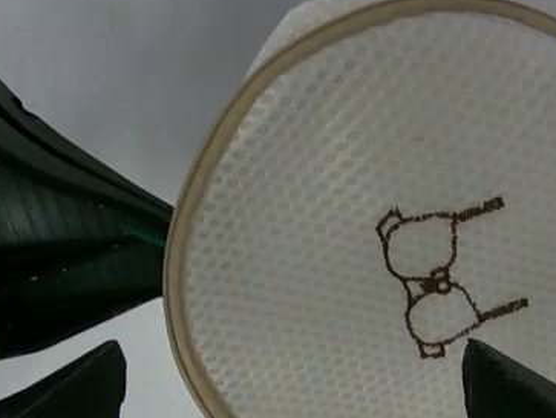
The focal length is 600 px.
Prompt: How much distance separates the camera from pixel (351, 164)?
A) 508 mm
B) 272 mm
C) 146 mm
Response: C

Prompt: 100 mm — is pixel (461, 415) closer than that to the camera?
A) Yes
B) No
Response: B

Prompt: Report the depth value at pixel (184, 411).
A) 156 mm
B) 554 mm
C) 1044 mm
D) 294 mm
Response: D

